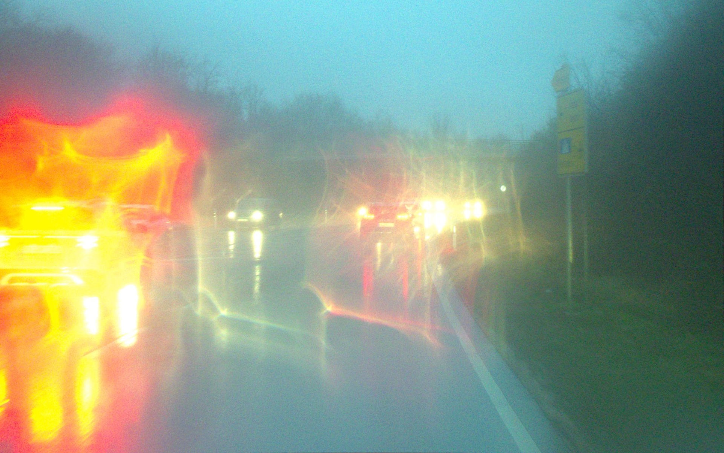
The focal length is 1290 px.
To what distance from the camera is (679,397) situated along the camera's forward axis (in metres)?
10.2

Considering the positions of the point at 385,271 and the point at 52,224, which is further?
the point at 385,271

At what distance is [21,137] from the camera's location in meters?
59.0

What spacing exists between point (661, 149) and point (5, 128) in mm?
36191

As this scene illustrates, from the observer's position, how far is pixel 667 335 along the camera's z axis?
16803 millimetres

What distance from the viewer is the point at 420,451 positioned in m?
8.04

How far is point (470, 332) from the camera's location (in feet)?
51.0

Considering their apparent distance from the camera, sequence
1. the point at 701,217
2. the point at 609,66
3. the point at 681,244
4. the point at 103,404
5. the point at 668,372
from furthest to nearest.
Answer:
the point at 681,244 > the point at 701,217 > the point at 609,66 > the point at 103,404 > the point at 668,372

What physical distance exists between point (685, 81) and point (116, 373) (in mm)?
14395

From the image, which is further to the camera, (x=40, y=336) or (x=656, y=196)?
(x=656, y=196)

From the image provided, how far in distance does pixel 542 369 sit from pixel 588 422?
3238mm

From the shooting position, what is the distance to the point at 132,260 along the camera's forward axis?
57.8ft

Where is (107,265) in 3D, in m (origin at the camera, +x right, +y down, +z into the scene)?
(-3.44, 0.58, 17.62)

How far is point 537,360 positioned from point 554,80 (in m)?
7.26

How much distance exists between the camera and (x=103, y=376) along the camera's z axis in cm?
1758

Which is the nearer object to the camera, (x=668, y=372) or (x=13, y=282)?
(x=668, y=372)

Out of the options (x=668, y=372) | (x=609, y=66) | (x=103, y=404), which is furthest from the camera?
(x=609, y=66)

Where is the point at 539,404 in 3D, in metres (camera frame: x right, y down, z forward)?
(1.43, 1.45, 10.31)

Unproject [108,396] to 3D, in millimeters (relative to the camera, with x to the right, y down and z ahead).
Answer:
(-3453, 2379, 17751)

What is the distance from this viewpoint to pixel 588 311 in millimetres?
18640

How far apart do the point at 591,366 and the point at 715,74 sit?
13551 mm

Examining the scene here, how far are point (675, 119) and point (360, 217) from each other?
13.6 m

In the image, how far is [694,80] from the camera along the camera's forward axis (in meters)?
25.9
